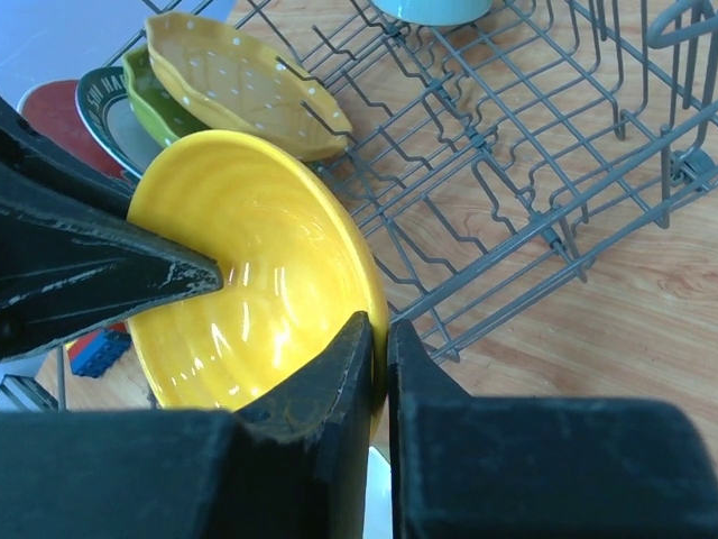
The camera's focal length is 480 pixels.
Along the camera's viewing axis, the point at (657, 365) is 32.6cm out.
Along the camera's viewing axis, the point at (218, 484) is 3.6cm out.
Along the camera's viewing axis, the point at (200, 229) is 19.6cm out.
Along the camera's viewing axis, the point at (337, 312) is 17.8cm out.
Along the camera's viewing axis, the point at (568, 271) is 34.3cm out.
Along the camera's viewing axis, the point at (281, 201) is 17.8cm out.
